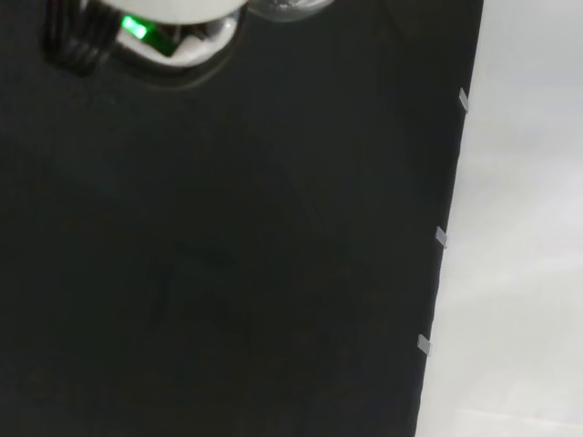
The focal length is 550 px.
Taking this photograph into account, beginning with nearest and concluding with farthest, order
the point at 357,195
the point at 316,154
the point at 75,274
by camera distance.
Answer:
the point at 75,274
the point at 316,154
the point at 357,195

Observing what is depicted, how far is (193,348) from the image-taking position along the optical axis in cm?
42.3

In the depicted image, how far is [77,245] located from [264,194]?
190mm

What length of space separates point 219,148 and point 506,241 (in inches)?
20.23

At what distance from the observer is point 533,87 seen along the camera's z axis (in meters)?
0.88

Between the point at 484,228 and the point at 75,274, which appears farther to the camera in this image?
the point at 484,228

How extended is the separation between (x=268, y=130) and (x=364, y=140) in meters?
0.18

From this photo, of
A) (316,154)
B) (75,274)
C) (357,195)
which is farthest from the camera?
(357,195)

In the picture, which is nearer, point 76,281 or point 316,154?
point 76,281

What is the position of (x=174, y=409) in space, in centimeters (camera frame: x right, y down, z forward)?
(-8.7, 13.8, 40.7)

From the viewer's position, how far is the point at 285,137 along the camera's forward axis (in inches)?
20.62

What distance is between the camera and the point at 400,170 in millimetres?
733

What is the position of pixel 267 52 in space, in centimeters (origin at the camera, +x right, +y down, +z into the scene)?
(-2.4, -15.1, 50.3)

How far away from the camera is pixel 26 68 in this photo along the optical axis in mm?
320

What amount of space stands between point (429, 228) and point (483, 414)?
26.0cm

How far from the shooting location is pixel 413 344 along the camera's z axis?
2.489 ft

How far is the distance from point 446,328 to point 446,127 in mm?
310

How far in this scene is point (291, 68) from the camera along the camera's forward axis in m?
0.53

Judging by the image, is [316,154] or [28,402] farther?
[316,154]

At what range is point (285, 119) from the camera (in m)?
0.52

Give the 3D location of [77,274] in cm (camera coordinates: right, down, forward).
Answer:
(-13.3, 3.4, 34.5)

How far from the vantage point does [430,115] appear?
817 millimetres
